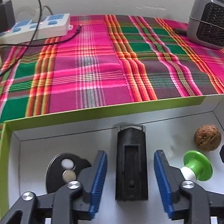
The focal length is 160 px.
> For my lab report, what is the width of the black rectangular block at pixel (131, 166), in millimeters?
24 mm
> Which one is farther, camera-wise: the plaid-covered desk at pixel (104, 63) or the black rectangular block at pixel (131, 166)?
the plaid-covered desk
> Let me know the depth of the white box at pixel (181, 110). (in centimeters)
16.6 cm
